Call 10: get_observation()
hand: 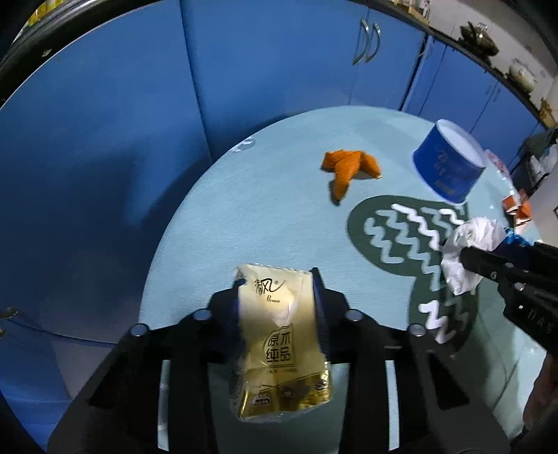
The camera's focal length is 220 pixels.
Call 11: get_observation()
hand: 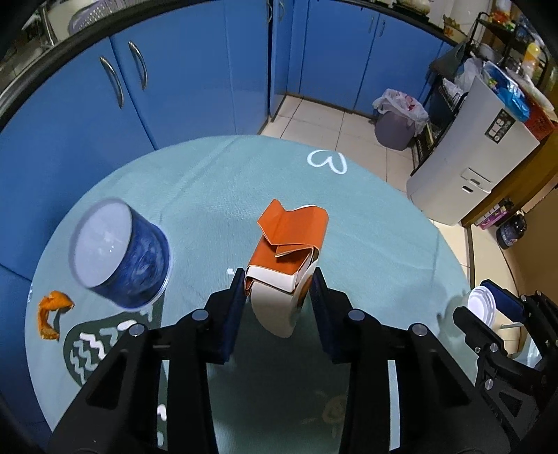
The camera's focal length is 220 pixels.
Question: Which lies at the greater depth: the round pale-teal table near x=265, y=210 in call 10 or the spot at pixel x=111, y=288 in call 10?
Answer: The spot at pixel x=111, y=288 in call 10.

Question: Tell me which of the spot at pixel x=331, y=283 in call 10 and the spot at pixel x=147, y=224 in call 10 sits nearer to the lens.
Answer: The spot at pixel x=331, y=283 in call 10.

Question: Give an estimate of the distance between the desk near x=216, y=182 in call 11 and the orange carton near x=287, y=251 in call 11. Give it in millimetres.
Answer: 124 mm.

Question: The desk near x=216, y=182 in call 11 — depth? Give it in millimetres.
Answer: 197 mm.

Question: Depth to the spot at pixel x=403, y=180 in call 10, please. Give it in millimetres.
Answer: 179 mm.

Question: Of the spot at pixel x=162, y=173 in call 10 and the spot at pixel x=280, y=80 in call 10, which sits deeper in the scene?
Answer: The spot at pixel x=280, y=80 in call 10.

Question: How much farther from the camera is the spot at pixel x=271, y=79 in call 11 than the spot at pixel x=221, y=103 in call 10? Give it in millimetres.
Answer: 677 mm.

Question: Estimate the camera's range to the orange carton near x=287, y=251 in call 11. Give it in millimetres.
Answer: 104 mm.

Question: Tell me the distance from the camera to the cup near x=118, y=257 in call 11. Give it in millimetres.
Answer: 105 mm.

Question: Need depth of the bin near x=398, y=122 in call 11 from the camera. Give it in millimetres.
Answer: 938 mm.

